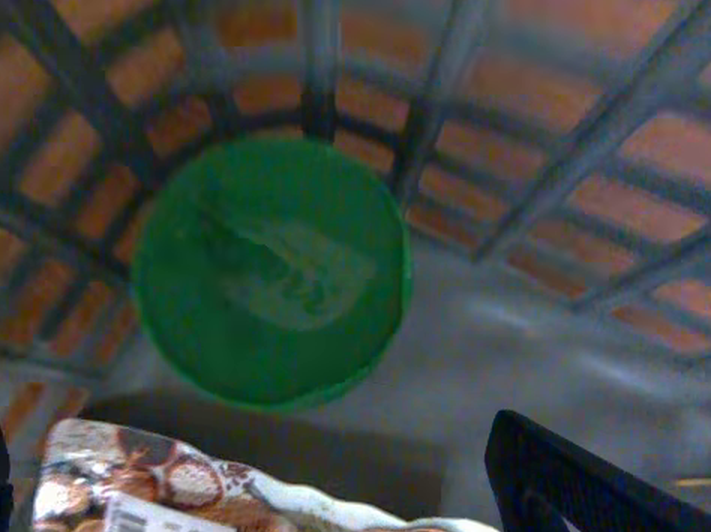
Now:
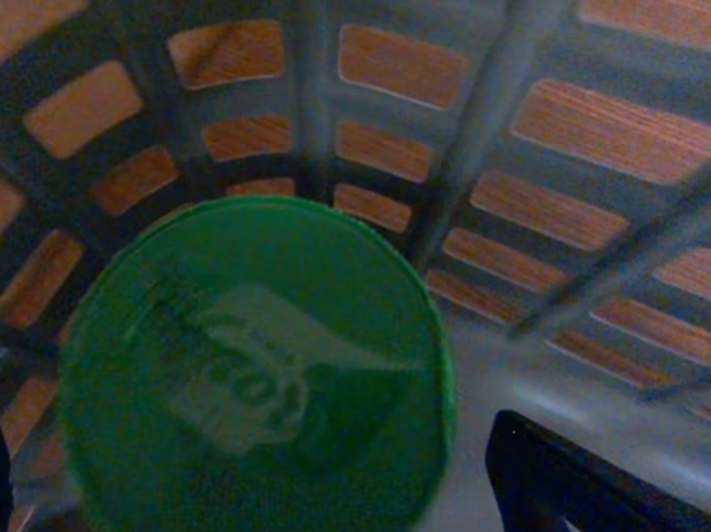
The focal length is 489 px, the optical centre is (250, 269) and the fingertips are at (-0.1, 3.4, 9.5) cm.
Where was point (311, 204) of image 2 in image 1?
[317, 143]
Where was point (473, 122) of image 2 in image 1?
[439, 76]
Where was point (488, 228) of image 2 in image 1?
[451, 167]
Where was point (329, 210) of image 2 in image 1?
[330, 152]
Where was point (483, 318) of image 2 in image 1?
[454, 248]
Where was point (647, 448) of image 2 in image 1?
[575, 348]
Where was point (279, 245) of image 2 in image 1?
[294, 171]
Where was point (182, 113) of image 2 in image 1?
[217, 67]
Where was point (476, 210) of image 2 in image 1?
[442, 152]
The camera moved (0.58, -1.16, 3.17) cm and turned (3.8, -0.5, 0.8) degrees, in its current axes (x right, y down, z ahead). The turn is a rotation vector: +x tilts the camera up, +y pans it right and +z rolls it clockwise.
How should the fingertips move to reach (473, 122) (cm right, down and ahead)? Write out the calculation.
In image 1: (439, 76)
Lens distortion: small
Without the rotation = (439, 76) rotated by (-3.8, 0.5, -0.8) degrees = (437, 109)
Shift in x = 437 - 473 = -36 px
Pixels from centre = 437 - 250 = 187 px
Depth = (focal length · move right - pixels from centre · move ahead) / shift = (489 · 0.58 - 187 · 3.17) / (-36) = (283.62 - 592.79) / (-36) = -309.17 / (-36) = 8.6 cm
Right of the camera = (x - centre x) · depth / focal length = (473 - 250) · 8.6 / 489 = 3.9 cm
Down from the camera = (y - centre y) · depth / focal length = (122 - 269) · 8.6 / 489 = -2.6 cm
From the fingertips = (right, down, depth) - fingertips = (3.9, -2.6, 8.6) - (-0.1, 3.4, 9.5) = (4.0, -6.0, -0.9) cm
Would the fingertips close on that exact spot? no
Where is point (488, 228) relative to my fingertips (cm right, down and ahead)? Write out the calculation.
In image 1: (451, 167)
Lens distortion: small
Without the rotation = (451, 167) rotated by (-3.8, 0.5, -0.8) degrees = (452, 197)
Shift in x = 452 - 488 = -36 px
Pixels from centre = 452 - 250 = 202 px
Depth = (focal length · move right - pixels from centre · move ahead) / shift = (489 · 0.58 - 202 · 3.17) / (-36) = (283.62 - 640.34) / (-36) = -356.72 / (-36) = 9.9 cm
Right of the camera = (x - centre x) · depth / focal length = (488 - 250) · 9.9 / 489 = 4.8 cm
Down from the camera = (y - centre y) · depth / focal length = (228 - 269) · 9.9 / 489 = -0.8 cm
From the fingertips = (right, down, depth) - fingertips = (4.8, -0.8, 9.9) - (-0.1, 3.4, 9.5) = (4.9, -4.2, 0.4) cm
Would the fingertips close on that exact spot? no
